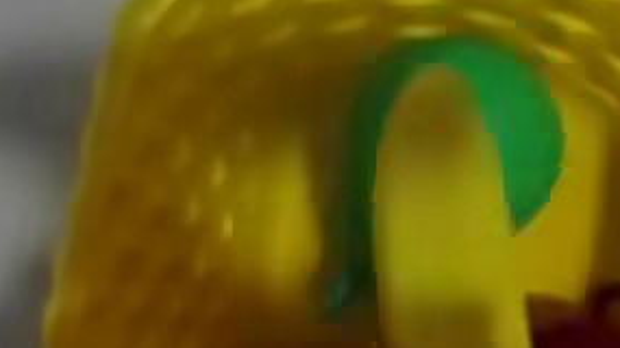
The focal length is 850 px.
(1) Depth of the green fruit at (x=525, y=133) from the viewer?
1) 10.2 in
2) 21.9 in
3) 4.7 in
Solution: 1) 10.2 in
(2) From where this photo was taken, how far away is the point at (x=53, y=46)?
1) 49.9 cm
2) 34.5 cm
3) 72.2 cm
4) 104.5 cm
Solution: 2) 34.5 cm
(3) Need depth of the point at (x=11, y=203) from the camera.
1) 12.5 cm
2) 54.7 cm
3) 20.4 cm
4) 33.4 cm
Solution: 4) 33.4 cm
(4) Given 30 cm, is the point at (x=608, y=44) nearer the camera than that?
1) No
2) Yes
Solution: 2) Yes
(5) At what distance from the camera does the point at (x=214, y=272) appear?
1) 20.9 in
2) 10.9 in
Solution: 2) 10.9 in
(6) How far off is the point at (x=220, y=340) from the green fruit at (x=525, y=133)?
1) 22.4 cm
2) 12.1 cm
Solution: 2) 12.1 cm
